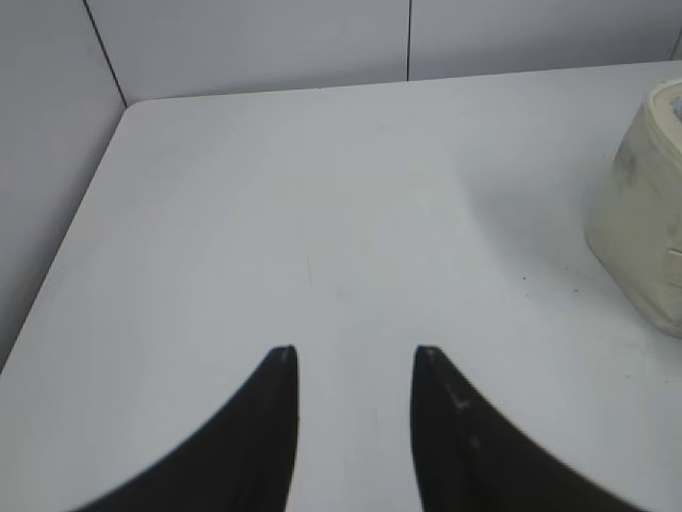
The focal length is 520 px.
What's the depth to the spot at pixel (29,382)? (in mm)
423 mm
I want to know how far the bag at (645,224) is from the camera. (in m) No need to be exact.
0.38 m
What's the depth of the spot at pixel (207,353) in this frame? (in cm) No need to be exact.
43 cm
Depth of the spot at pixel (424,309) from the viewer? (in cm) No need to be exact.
45 cm
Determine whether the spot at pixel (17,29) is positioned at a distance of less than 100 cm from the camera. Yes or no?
Yes
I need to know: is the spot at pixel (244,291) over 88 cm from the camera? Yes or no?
No
